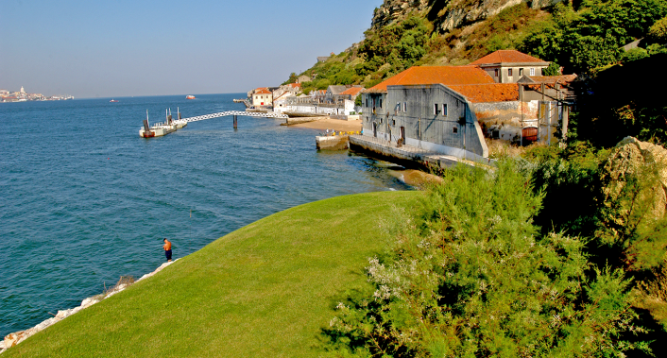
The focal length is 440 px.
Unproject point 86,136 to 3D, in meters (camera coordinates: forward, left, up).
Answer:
(77.38, 43.33, 7.46)

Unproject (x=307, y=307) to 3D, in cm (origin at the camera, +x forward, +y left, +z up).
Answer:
(939, 55, -273)

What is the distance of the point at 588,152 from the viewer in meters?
14.7

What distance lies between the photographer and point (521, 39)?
196 feet

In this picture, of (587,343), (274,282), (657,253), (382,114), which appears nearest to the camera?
(587,343)

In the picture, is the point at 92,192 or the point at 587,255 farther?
the point at 92,192

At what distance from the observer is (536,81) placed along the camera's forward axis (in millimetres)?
30781

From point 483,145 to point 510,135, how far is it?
9.03 feet

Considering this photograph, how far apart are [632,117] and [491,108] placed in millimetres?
14151

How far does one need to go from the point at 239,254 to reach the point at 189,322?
149 inches

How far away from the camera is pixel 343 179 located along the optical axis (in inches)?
1372

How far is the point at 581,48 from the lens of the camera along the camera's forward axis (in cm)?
4106

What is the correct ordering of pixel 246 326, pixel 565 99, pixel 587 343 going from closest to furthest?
pixel 587 343 → pixel 246 326 → pixel 565 99

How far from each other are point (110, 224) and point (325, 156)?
25.5 meters

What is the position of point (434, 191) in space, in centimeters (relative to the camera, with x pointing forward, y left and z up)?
(784, -179, -22)

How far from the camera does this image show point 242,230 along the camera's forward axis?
16500 mm

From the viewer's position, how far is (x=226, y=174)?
40.5 metres

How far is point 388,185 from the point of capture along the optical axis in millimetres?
31109

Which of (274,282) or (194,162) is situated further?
(194,162)

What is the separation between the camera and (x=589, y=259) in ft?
22.1

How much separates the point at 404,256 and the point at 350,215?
8.44 m

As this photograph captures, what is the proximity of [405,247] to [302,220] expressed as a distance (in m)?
9.14

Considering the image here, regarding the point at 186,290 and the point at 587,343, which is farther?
the point at 186,290
